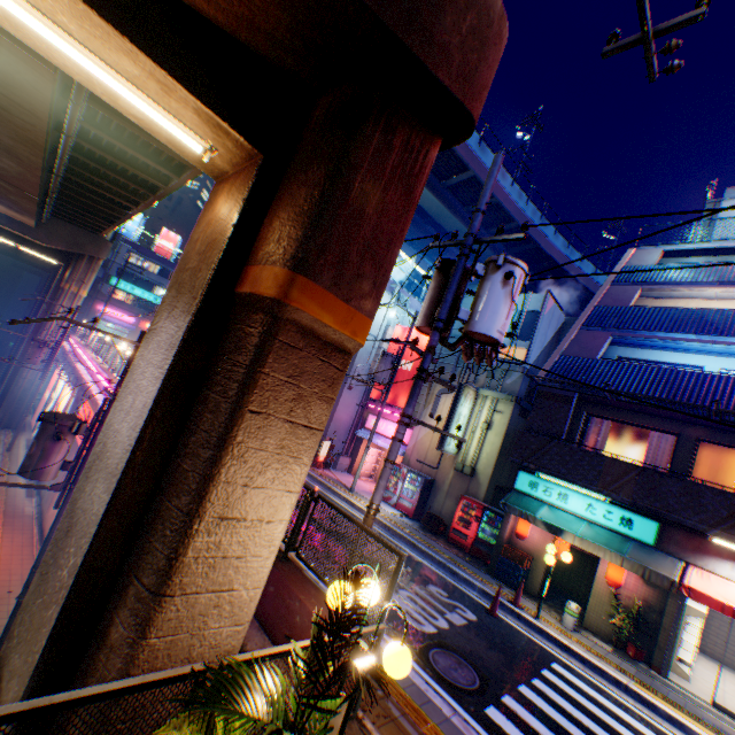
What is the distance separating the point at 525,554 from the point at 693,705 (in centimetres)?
525

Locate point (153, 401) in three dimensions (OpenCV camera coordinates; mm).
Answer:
(-2323, 367, 3986)

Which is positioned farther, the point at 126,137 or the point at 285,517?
the point at 126,137

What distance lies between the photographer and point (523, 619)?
11.0 m

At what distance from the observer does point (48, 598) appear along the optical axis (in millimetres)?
4090

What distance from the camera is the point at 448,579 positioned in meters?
12.2

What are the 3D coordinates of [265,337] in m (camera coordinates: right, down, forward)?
(-1.08, -0.32, 3.91)

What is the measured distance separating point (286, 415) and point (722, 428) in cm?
1351

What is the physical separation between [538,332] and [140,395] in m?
17.3

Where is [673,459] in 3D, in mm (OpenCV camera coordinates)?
(9642, 2913, 11578)

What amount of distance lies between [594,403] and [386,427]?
1164 centimetres

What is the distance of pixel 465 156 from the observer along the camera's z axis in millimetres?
28141

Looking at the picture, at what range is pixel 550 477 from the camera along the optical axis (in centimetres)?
1288

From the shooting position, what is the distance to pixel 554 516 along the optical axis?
12.8 meters

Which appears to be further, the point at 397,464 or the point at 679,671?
the point at 397,464

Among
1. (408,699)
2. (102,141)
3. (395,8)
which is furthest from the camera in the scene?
(102,141)

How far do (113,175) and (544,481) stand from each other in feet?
66.9

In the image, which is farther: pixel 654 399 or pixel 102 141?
pixel 102 141

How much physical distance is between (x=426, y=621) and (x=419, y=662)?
1.74 metres

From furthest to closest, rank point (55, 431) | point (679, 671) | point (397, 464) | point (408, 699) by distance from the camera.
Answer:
1. point (397, 464)
2. point (679, 671)
3. point (55, 431)
4. point (408, 699)

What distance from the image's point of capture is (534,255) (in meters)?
37.2

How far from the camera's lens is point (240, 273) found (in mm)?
4375

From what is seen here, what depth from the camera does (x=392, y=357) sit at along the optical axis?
18.5 metres
